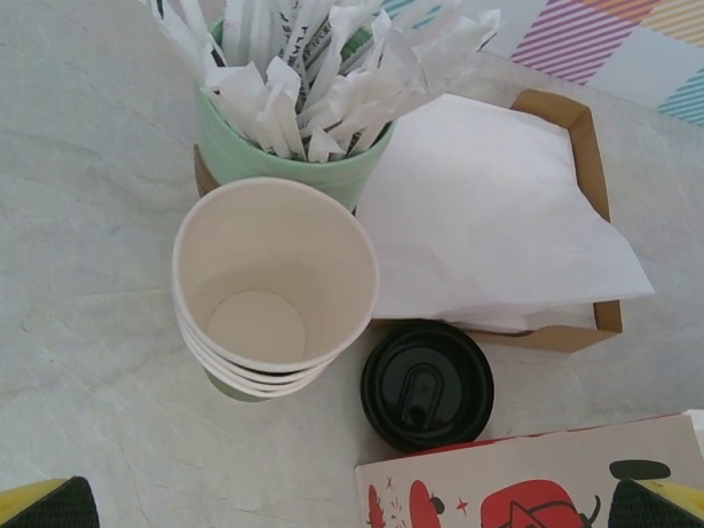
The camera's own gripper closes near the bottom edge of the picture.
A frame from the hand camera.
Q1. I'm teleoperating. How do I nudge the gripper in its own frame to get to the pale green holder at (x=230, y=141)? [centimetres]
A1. 5.5 to the left, 3.7 up and 18.4 forward

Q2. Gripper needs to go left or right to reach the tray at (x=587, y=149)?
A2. right

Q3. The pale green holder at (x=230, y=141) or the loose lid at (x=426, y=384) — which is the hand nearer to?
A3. pale green holder

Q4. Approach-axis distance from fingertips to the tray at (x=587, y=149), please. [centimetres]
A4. 39.6

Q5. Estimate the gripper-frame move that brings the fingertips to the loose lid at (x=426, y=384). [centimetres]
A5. 5.4 to the right, 13.6 down and 24.1 forward

